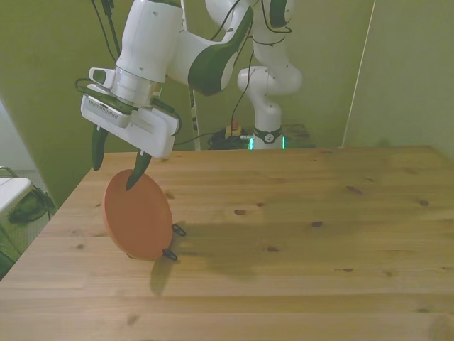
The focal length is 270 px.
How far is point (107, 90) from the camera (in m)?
0.493
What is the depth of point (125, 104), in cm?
48.4
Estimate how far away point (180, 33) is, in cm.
51.4
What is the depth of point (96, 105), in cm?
52.2
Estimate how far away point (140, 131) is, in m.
0.500
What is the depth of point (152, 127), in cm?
49.2
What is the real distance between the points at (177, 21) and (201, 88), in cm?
11.7
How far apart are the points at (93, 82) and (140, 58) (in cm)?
11.8
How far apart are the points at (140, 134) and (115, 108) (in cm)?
7.1
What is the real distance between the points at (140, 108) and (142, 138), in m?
0.053
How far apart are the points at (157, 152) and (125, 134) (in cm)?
7.5
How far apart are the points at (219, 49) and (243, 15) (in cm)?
14.4
